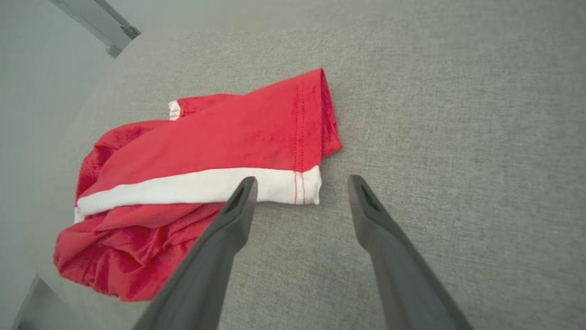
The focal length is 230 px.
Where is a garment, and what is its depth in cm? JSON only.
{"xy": [165, 167], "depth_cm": 17.1}
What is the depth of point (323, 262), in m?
0.146
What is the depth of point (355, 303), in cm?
13.2
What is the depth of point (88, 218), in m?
0.199
